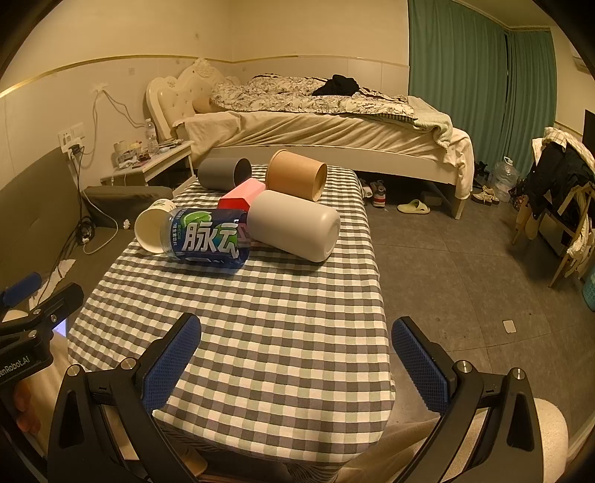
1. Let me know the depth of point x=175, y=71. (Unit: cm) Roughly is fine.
Approximately 119 cm.
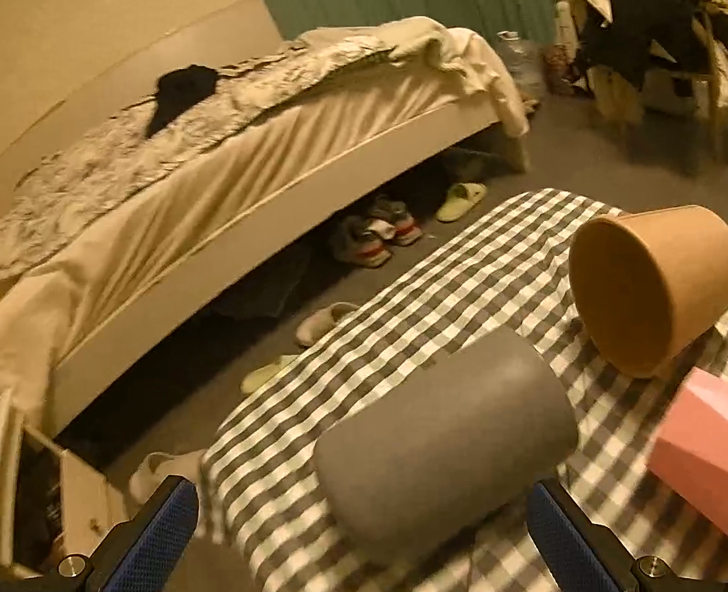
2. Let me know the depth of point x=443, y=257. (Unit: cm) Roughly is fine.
Approximately 33 cm.
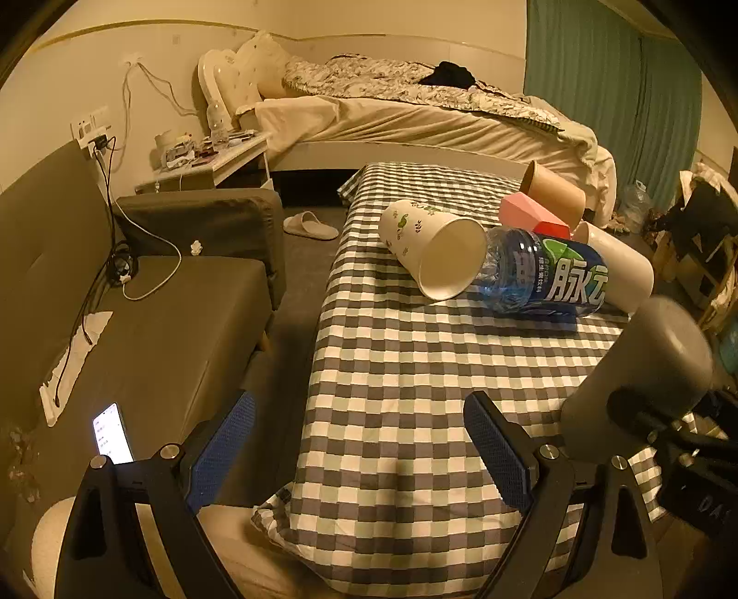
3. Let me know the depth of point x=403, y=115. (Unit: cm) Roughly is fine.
Approximately 97 cm.
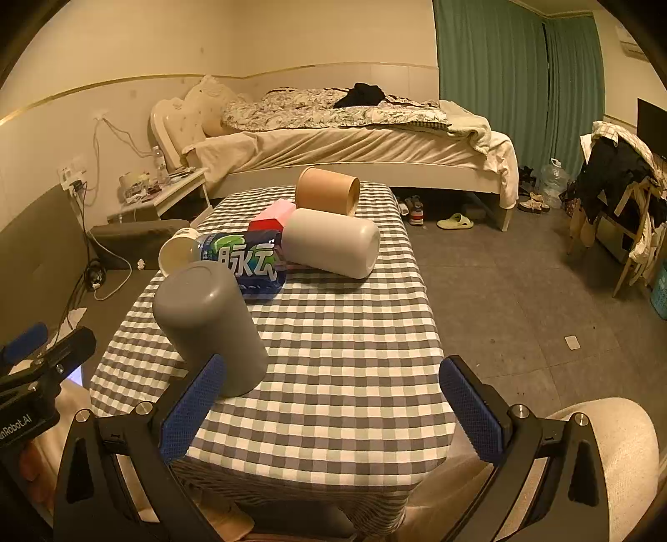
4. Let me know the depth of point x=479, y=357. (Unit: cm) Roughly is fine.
Approximately 74 cm.
